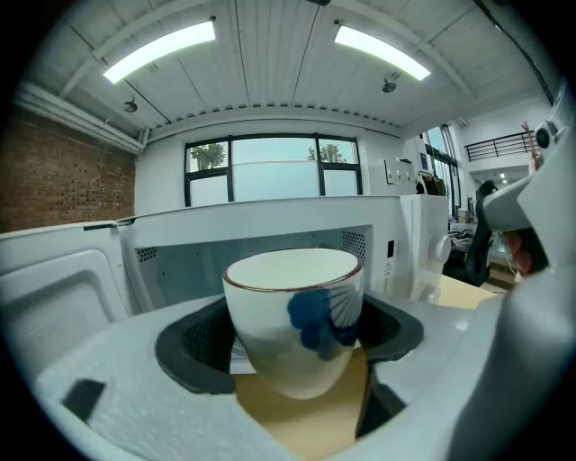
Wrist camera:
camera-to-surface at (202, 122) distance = 1.78 metres
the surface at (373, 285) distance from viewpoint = 0.15 metres
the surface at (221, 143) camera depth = 2.22 metres
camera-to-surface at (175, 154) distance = 1.96 metres
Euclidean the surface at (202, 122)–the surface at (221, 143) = 0.53 metres
